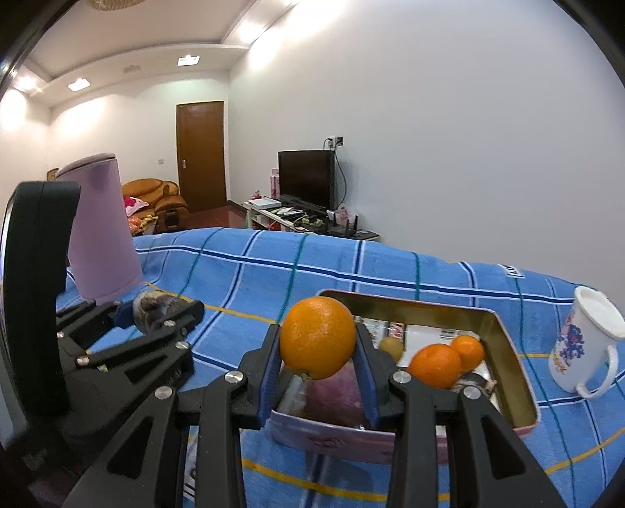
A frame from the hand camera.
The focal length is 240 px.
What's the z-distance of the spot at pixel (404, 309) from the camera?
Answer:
239 mm
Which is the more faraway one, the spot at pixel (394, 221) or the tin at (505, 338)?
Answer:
the spot at pixel (394, 221)
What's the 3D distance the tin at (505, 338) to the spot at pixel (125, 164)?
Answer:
4681 mm
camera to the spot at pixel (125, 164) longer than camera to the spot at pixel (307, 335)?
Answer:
yes
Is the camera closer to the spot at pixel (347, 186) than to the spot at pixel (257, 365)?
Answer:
no
